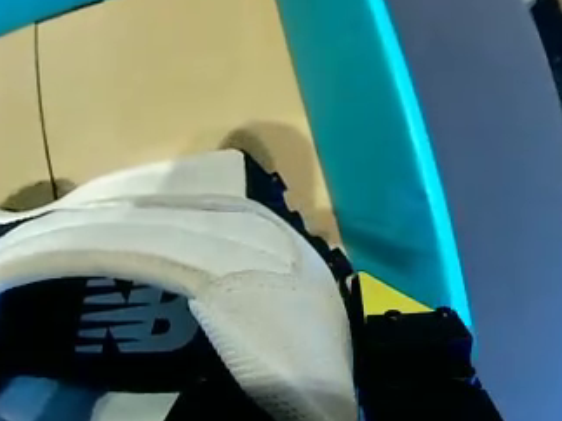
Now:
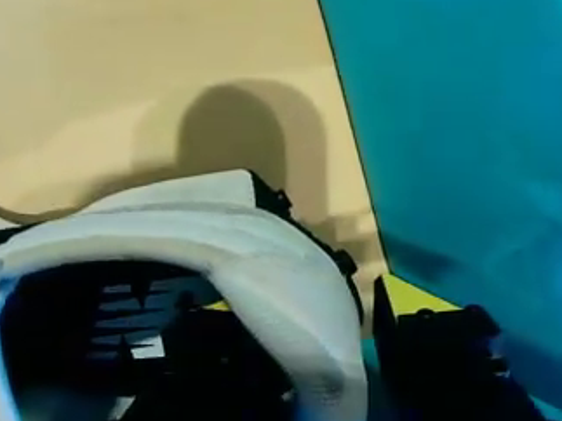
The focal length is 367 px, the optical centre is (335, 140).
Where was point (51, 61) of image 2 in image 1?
[114, 110]
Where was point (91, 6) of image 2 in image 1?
[139, 71]
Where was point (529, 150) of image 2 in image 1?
[393, 165]
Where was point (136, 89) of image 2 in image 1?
[175, 129]
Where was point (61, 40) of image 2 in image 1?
[120, 95]
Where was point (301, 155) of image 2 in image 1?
[285, 171]
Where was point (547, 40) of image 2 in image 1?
[392, 109]
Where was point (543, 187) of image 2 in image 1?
[401, 185]
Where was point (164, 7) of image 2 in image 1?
[191, 74]
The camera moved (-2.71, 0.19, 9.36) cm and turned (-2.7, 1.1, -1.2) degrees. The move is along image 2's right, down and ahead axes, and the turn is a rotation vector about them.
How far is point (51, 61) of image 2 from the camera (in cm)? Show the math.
Match in image 1: (114, 110)
Lens distortion: too large to triangulate
Estimated depth ≈ 14.0 cm
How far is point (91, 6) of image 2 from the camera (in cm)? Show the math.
Match in image 1: (139, 71)
Lens distortion: too large to triangulate
Estimated depth ≈ 14.9 cm
